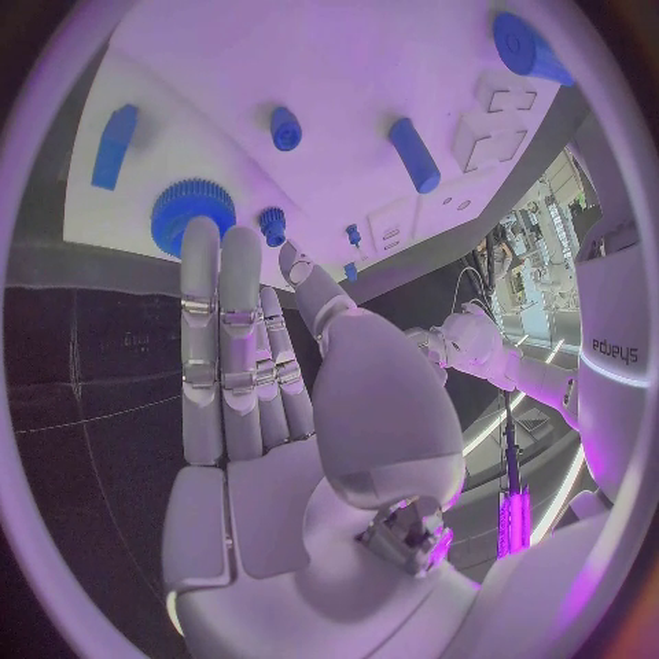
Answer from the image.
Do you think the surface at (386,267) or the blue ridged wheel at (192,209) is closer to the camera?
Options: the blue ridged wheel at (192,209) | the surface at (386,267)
the blue ridged wheel at (192,209)
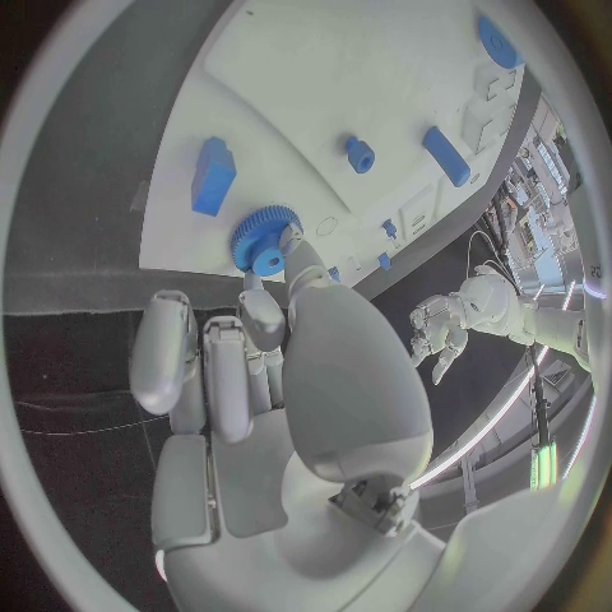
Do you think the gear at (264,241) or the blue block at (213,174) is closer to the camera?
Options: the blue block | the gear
the blue block
